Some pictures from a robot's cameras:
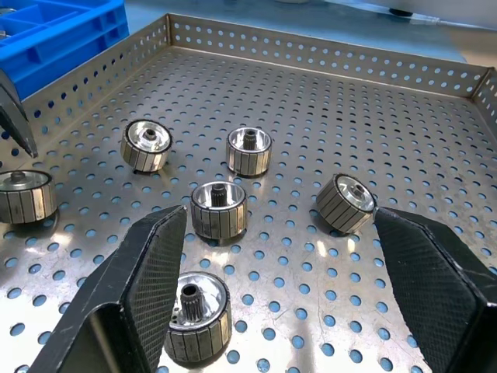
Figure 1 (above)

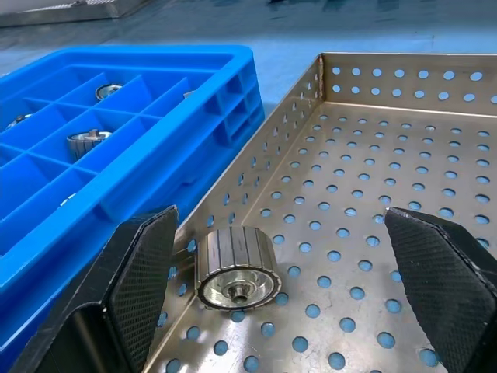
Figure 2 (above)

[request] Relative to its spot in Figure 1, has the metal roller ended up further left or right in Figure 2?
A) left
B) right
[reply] A)
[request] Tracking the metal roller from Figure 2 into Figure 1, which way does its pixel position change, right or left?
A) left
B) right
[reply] B)
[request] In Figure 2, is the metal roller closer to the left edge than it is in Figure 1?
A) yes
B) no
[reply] A)
